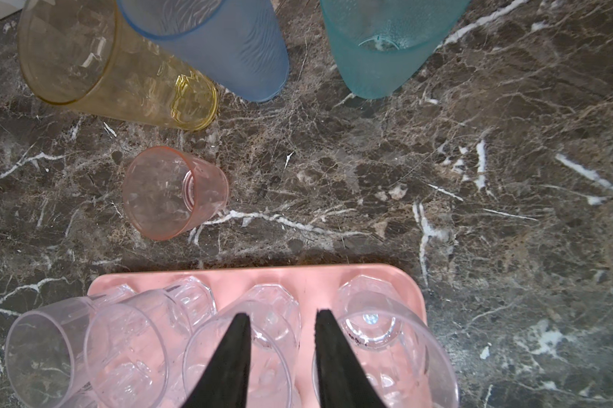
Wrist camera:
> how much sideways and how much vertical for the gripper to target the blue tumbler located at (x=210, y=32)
Approximately 1.5 inches to the left and 3.7 inches up.
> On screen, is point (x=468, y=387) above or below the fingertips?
Point (x=468, y=387) appears below the fingertips in the shot.
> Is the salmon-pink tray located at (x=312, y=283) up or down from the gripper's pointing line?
For pointing at the salmon-pink tray located at (x=312, y=283), the required vertical shift in the gripper's frame is down.
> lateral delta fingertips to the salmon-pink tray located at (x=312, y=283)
Around 1.2 inches to the right.
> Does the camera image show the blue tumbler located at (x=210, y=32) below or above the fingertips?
In the camera image, the blue tumbler located at (x=210, y=32) is above the fingertips.
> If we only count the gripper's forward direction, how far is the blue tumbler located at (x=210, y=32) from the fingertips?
Approximately 3.7 inches.
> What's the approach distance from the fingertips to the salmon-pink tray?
4.7 inches along the approach axis.
